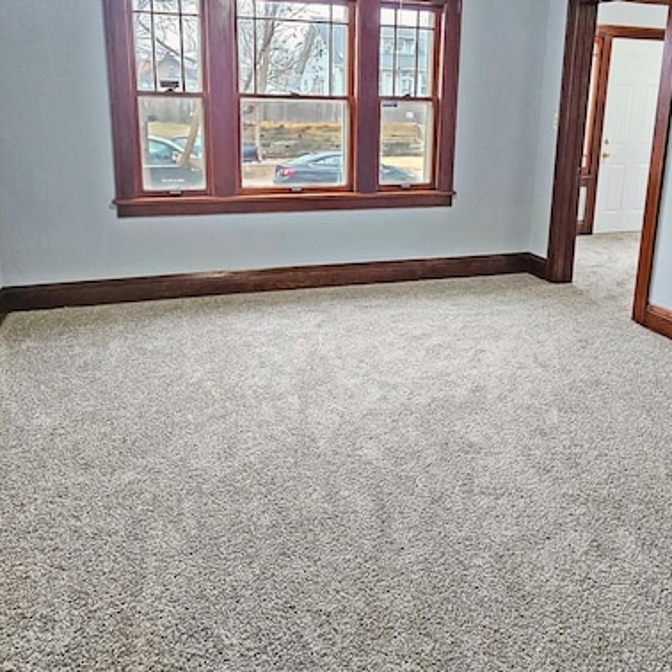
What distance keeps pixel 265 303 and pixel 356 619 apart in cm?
269

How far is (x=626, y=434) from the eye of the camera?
8.68 ft

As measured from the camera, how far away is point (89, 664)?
163 centimetres

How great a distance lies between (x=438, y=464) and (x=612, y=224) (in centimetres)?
512

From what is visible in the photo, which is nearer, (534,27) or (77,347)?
(77,347)

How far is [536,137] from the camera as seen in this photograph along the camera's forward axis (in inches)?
184

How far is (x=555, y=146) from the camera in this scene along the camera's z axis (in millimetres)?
4528

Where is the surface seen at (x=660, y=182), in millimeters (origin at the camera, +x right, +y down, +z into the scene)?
(1948, -930, 3598)

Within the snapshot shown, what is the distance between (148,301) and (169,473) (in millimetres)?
2103

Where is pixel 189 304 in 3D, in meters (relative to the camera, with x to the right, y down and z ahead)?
(-0.97, -0.23, 4.15)

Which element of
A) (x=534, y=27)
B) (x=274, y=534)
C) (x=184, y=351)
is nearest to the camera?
(x=274, y=534)

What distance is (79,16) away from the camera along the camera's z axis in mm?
3552

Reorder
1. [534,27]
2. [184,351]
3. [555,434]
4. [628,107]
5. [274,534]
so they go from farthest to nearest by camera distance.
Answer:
[628,107] > [534,27] > [184,351] > [555,434] > [274,534]

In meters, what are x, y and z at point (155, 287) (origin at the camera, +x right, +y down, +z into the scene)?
(-1.22, -0.35, 4.23)

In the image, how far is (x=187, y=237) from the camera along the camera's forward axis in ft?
13.8

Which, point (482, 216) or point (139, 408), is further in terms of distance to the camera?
point (482, 216)

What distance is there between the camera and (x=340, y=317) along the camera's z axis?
3.97m

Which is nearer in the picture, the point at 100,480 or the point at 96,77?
the point at 100,480

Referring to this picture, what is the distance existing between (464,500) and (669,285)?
2298mm

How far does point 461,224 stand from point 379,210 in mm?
701

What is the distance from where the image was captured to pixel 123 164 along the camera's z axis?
3921 mm

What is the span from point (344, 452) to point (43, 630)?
1157mm

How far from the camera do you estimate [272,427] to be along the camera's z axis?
269cm
